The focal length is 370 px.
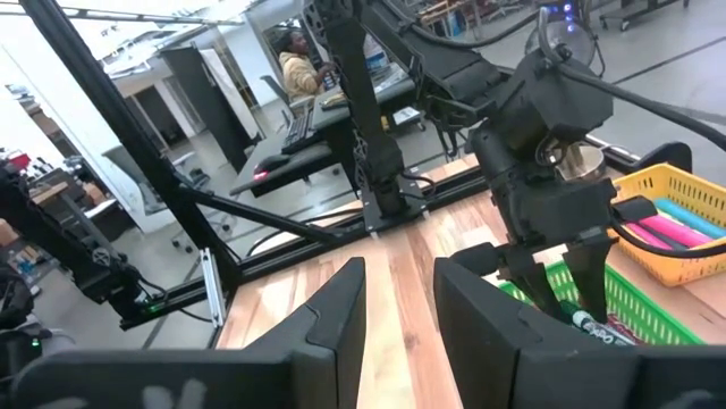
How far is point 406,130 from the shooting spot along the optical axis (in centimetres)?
360.4

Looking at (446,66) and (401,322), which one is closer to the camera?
(446,66)

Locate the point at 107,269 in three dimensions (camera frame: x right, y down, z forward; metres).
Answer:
(-0.509, 0.126, 0.724)

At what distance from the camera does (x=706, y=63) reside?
2.494m

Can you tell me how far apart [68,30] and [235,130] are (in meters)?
3.556

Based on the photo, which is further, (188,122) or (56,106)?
(188,122)

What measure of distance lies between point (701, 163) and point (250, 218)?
2129 mm

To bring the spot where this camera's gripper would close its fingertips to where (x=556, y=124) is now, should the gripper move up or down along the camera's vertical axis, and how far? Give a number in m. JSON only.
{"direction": "up", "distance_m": 0.077}

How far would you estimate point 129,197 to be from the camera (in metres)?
3.605

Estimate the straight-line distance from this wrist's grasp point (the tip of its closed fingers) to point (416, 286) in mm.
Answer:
443

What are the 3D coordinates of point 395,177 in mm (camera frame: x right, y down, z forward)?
(58, -52, 677)

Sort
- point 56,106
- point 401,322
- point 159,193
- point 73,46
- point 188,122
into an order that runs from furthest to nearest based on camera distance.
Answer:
1. point 188,122
2. point 56,106
3. point 159,193
4. point 73,46
5. point 401,322

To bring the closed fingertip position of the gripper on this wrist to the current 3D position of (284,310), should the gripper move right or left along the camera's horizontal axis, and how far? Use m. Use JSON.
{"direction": "left", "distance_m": 0.144}

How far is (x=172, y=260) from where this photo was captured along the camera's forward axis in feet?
10.207

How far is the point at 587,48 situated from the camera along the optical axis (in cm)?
299.6

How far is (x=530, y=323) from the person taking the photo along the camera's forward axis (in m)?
0.066

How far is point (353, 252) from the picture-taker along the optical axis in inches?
26.82

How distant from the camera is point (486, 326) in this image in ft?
0.227

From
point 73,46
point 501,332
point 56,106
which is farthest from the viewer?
point 56,106

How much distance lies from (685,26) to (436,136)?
2.278m

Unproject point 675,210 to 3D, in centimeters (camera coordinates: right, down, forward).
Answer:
(37.3, 0.6, 43.6)

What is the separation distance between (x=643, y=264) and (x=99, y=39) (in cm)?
484.5

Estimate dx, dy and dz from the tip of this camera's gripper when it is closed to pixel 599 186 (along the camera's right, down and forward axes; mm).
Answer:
(168, -33, 168)

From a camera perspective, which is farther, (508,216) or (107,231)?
(107,231)

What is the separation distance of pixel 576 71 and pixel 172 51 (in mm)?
4209

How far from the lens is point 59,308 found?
130.54 inches

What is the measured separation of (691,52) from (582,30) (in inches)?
31.29
